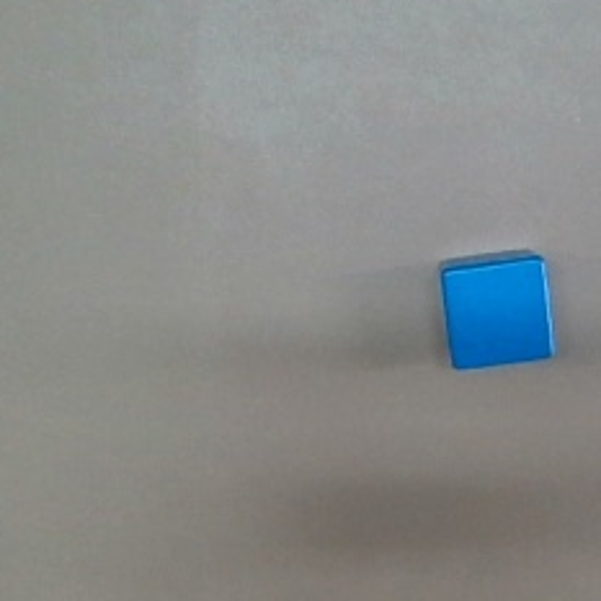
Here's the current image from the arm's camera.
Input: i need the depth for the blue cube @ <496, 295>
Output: Roughly 477 mm.
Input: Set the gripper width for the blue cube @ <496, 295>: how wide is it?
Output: Roughly 49 mm.
